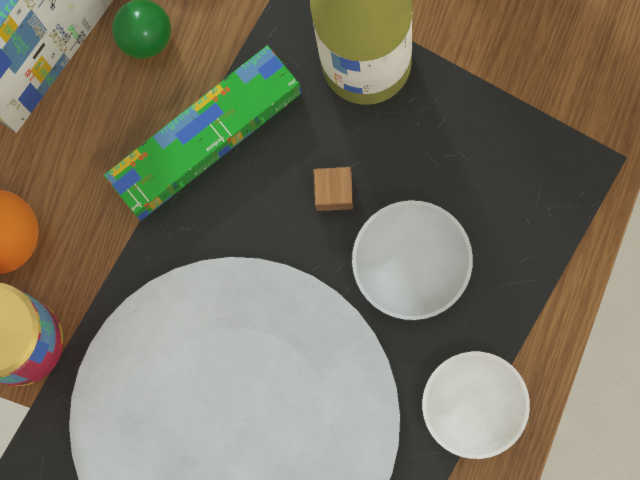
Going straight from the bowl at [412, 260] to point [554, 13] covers 0.24 metres.
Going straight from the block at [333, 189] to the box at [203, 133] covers 0.12 metres.
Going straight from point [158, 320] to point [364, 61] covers 0.29 metres.
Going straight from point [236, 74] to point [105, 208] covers 0.16 metres.
